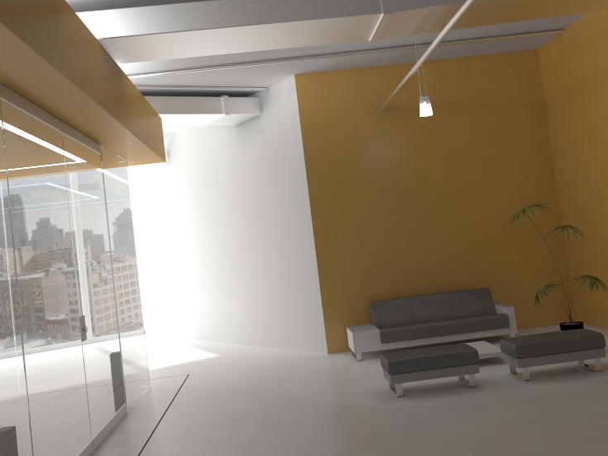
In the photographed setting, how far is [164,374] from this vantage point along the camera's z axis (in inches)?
456

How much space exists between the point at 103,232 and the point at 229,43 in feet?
8.93

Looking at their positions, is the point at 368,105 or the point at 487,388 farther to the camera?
the point at 368,105

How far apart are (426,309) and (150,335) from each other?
8.77 m

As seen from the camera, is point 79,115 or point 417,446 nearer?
point 417,446

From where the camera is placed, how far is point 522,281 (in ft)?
38.7

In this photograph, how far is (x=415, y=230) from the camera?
38.5 feet

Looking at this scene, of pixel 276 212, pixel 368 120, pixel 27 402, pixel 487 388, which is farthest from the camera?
pixel 276 212

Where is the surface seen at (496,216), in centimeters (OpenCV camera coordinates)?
(311, -18, 1182)

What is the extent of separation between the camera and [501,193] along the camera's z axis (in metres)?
11.8

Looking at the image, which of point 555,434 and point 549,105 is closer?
point 555,434

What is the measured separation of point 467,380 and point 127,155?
213 inches

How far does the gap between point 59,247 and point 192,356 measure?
6.74 m

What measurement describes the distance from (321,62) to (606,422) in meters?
6.86

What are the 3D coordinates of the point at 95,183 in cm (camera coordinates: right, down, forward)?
(-245, -53, 851)

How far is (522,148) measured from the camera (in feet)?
39.0

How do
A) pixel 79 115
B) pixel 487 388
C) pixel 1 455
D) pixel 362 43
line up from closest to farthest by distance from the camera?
pixel 1 455
pixel 79 115
pixel 487 388
pixel 362 43

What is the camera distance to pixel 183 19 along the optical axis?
7269mm

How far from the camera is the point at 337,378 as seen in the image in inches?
375

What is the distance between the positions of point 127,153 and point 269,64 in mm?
2554

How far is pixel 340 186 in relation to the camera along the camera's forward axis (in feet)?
38.4

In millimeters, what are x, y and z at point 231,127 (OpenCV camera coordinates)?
(-1365, -1884, 13662)

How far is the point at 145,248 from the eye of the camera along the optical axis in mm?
17918
